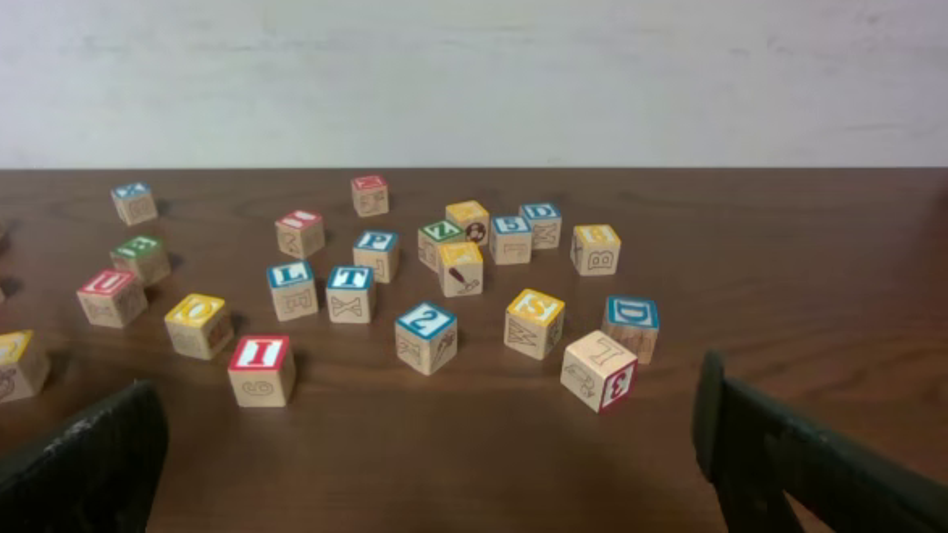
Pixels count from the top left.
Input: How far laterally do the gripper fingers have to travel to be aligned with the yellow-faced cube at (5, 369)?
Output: 25.2 cm left
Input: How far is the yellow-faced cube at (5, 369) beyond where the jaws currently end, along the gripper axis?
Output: 17.6 cm
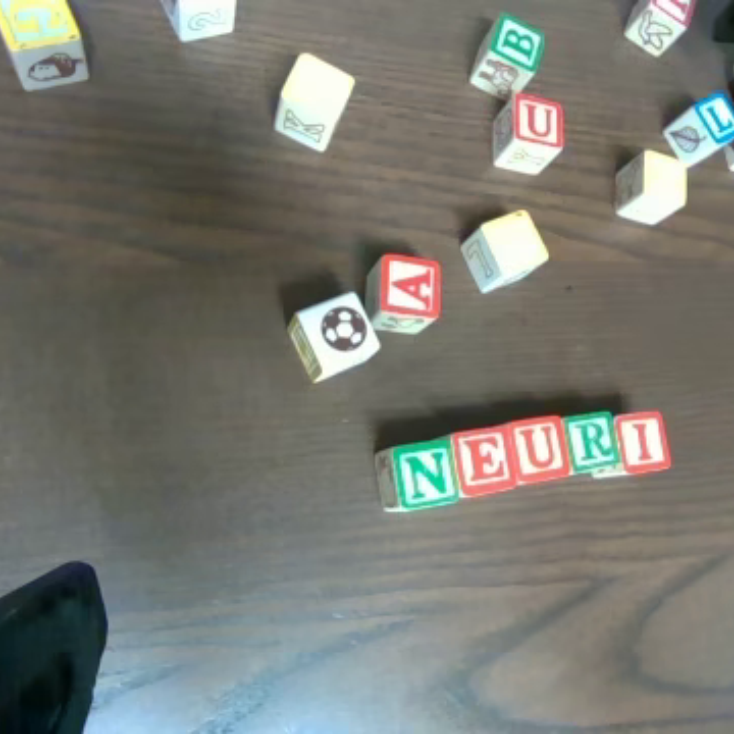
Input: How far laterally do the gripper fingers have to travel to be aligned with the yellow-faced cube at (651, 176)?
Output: 13.5 cm right
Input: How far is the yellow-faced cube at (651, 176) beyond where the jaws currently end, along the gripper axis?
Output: 32.5 cm
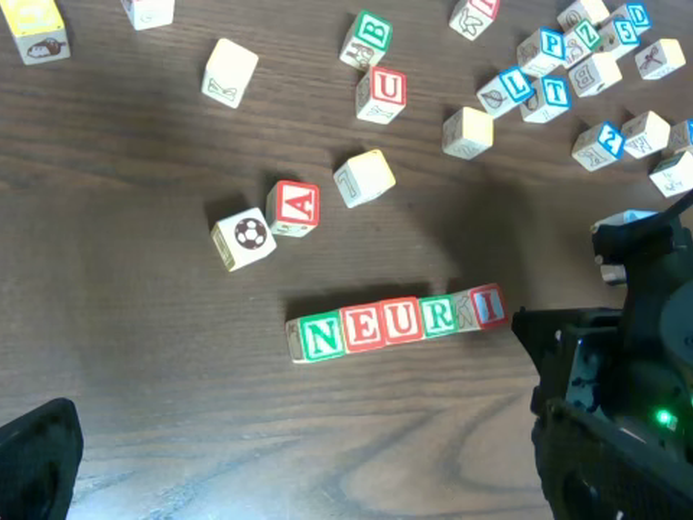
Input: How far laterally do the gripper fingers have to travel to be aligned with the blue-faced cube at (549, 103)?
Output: 22.4 cm right
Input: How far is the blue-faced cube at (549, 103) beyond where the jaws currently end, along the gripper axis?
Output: 37.5 cm
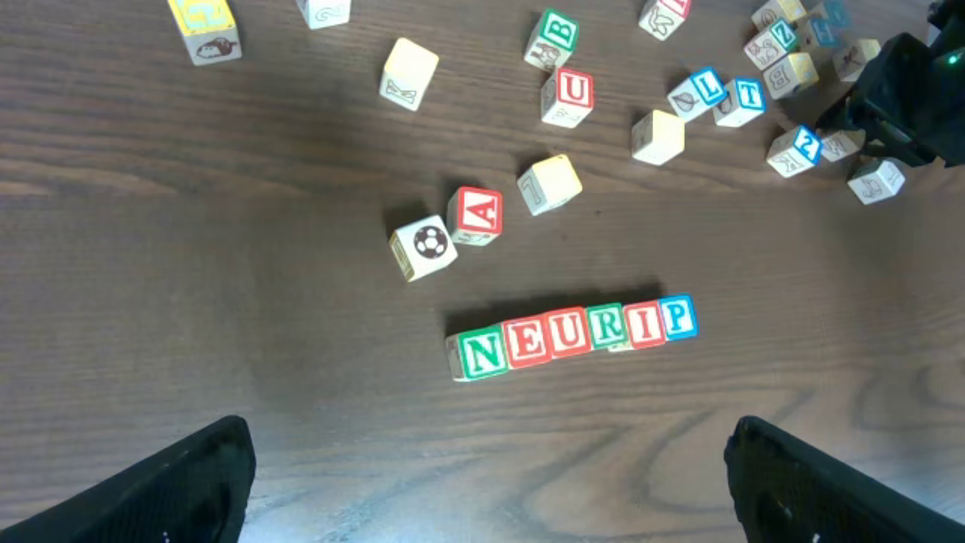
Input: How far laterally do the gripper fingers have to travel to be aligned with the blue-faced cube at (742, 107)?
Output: 22.3 cm right
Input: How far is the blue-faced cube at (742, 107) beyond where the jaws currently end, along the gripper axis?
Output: 37.4 cm
